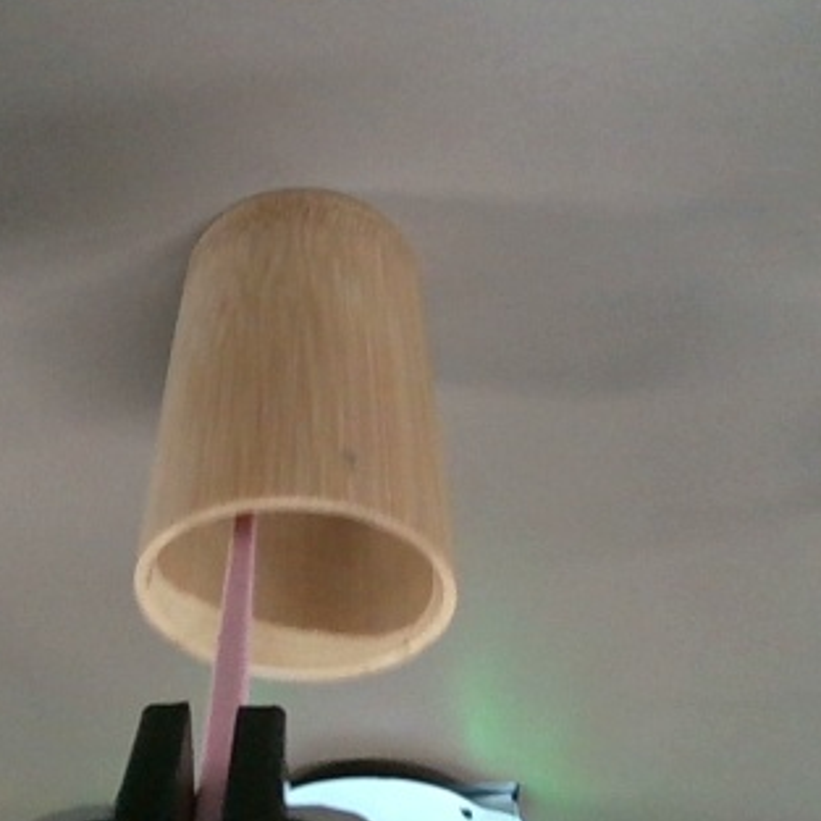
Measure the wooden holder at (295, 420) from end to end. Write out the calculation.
Actual size ≈ 14.8 cm
Edge pixels: (295, 192), (295, 678)
Size in the image = 678 - 192 = 486 px
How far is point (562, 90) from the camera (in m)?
0.298
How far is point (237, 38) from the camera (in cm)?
29.0
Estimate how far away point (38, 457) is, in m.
0.419
